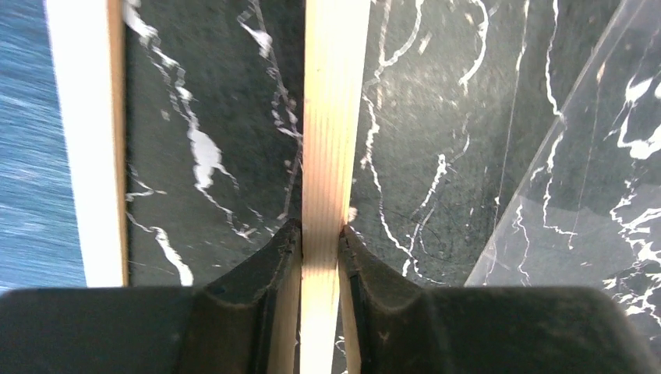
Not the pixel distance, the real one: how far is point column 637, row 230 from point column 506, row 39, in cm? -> 13.4 centimetres.
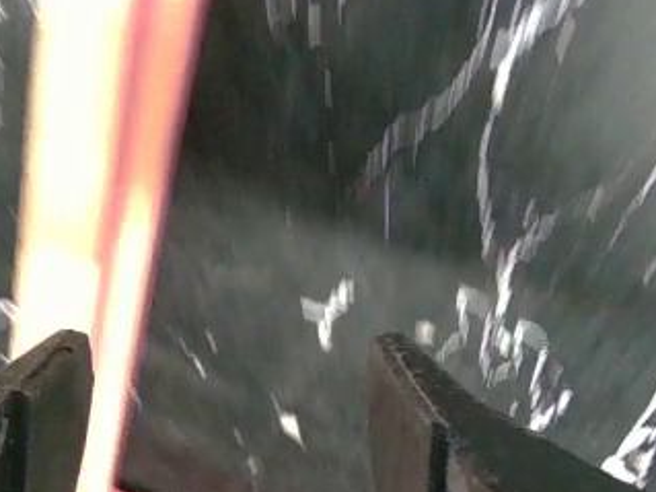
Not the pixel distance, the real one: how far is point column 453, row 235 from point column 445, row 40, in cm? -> 3.8 centimetres.
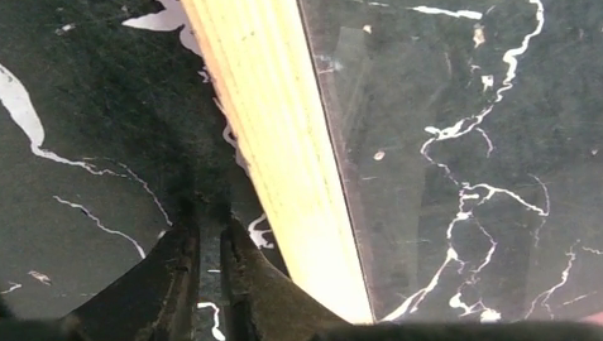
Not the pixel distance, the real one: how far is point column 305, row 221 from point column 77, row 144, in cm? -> 5.7 centimetres.
